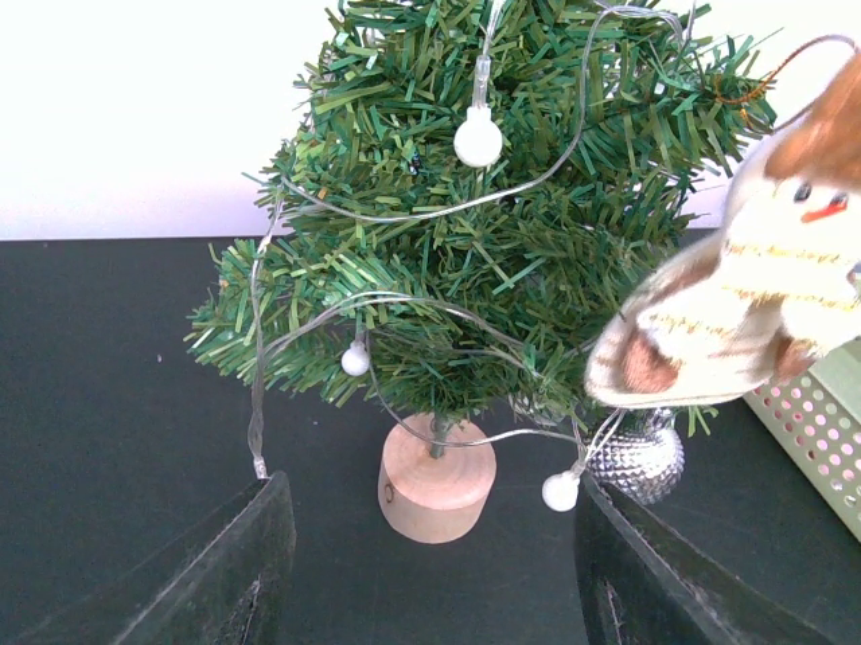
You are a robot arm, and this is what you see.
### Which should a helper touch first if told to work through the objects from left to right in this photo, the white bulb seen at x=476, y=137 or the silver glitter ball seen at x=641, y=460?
the white bulb

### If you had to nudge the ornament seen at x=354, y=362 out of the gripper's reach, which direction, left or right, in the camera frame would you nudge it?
left

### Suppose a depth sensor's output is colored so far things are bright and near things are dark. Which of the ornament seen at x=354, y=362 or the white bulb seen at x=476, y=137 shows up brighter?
the ornament

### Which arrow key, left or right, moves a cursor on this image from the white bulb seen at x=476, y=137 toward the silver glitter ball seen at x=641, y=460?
right

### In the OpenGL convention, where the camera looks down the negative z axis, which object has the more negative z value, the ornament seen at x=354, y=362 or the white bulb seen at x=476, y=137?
the ornament

